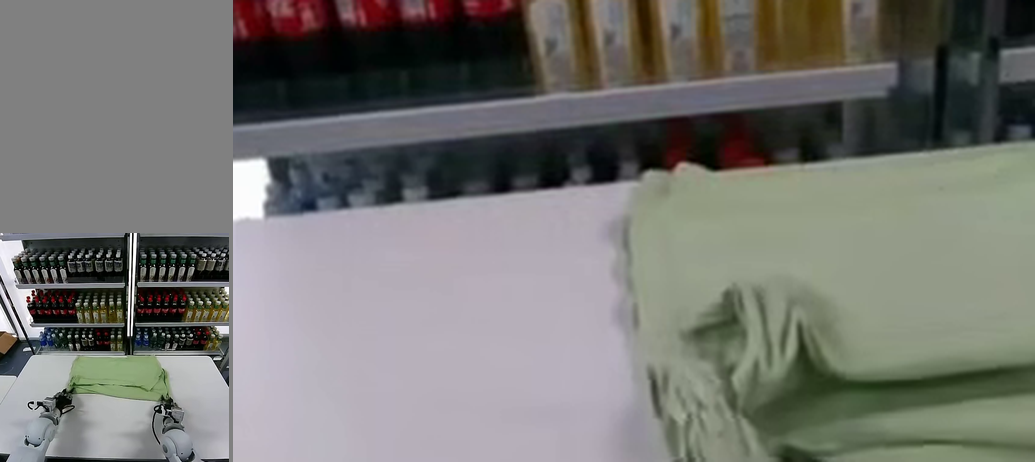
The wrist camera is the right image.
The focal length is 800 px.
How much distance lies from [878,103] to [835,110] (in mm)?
144

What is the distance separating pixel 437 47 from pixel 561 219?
60.4cm

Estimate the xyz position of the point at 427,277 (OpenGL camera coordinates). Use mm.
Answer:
(-97, -23, -388)

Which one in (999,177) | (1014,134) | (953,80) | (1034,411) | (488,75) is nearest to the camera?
(1034,411)

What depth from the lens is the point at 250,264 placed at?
42.2cm

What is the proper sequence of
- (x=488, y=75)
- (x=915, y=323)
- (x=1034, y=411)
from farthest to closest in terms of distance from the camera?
(x=488, y=75), (x=915, y=323), (x=1034, y=411)

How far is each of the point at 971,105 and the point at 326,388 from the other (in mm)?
783

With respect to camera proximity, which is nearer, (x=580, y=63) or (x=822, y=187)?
(x=822, y=187)

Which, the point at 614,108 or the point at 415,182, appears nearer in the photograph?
the point at 614,108

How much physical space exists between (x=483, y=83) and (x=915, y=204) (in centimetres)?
69.4

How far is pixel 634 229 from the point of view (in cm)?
39.8

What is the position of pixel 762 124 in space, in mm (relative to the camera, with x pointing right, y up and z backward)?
(195, 158, -1205)

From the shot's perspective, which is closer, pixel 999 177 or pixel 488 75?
pixel 999 177

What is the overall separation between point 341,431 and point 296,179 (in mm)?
1104

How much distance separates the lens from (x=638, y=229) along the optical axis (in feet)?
1.301

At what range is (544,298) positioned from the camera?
1.179 feet

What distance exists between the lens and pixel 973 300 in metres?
0.311

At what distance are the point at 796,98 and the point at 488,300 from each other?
0.688 meters

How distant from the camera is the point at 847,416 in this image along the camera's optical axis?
269mm

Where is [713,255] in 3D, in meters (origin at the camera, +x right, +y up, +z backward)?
(0.038, -0.012, -0.371)

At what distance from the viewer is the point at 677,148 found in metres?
1.100

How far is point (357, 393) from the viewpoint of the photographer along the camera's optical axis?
0.307 metres

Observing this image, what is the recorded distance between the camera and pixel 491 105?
959mm
